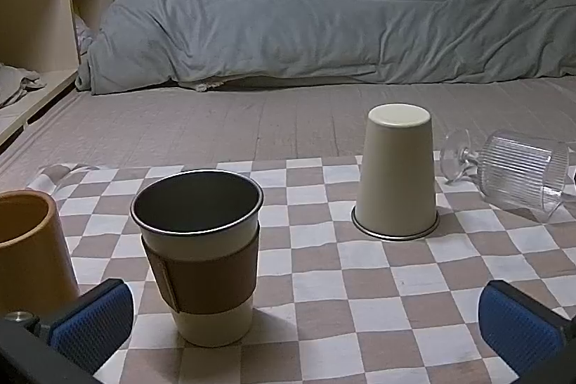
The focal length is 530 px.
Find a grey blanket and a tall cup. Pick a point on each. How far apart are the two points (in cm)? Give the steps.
Grey blanket: at (375, 2), depth ≈ 115.8 cm
Tall cup: at (187, 233), depth ≈ 29.2 cm
Difference in the image plane ≈ 46.5 cm
Depth difference = 115.8 - 29.2 = 86.6 cm
Distance = √(difference in the image plane² + depth difference²) = √(46.5² + 86.6²) = 98.3 cm
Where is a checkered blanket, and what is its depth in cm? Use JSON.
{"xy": [363, 332], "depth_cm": 35.4}
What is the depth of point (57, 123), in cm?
91.8
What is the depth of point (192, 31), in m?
1.10
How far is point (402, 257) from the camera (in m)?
0.44
